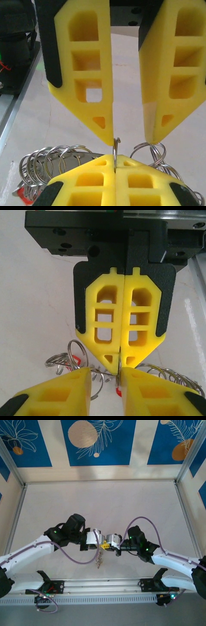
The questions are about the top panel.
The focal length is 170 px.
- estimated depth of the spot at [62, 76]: 6.7 cm
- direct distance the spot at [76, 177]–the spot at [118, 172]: 1.7 cm
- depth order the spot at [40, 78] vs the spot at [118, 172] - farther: the spot at [40, 78]
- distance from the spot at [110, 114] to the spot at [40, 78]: 33.3 cm
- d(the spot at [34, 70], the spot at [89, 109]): 35.4 cm
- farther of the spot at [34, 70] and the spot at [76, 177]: the spot at [34, 70]
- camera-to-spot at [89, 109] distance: 7.0 cm
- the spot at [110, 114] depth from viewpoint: 7.1 cm
